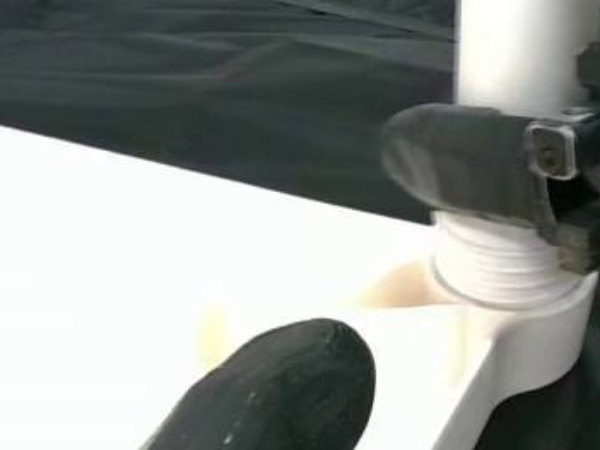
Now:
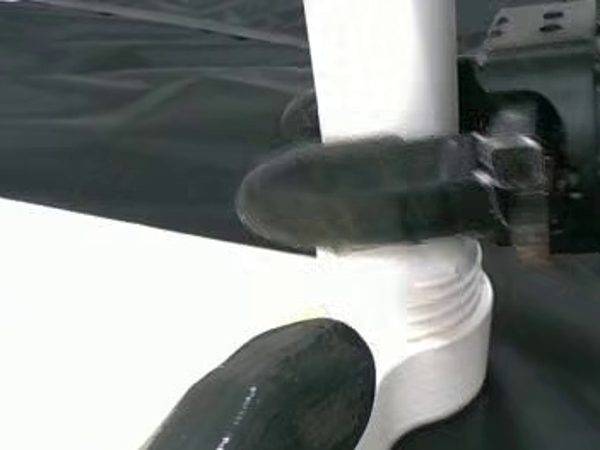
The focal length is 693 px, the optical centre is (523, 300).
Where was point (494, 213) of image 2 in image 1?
moved
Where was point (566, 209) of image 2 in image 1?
moved
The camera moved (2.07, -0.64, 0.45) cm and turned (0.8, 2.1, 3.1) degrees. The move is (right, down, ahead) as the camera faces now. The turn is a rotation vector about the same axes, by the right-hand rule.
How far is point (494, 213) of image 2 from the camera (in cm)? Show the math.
Same point in image 1: it moved, so can't triangulate
Estimated depth ≈ 13.8 cm
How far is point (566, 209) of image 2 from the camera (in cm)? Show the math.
Same point in image 1: it moved, so can't triangulate
Estimated depth ≈ 15.3 cm
